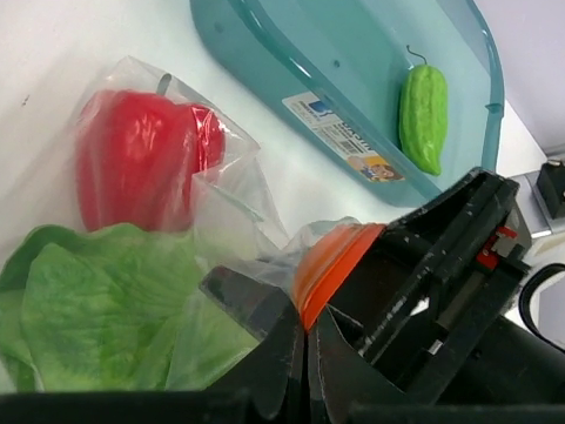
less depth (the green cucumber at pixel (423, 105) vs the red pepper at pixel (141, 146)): The red pepper
